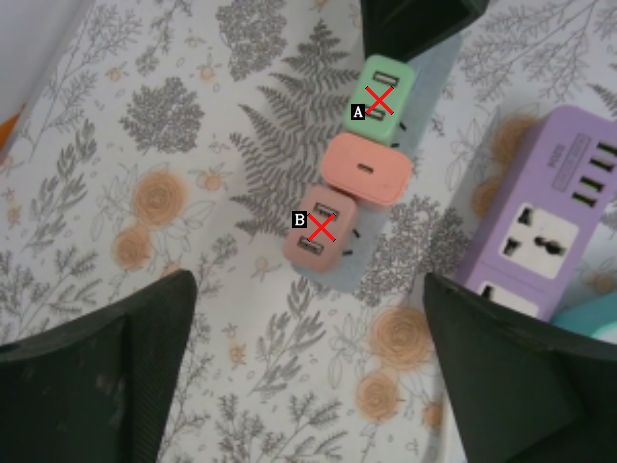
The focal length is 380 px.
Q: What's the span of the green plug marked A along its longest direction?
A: about 1.6 inches
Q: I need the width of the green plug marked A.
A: about 1.0 inches
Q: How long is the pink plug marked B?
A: about 1.6 inches
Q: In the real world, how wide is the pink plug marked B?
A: about 1.1 inches
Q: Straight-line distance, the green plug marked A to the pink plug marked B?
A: about 2.7 inches
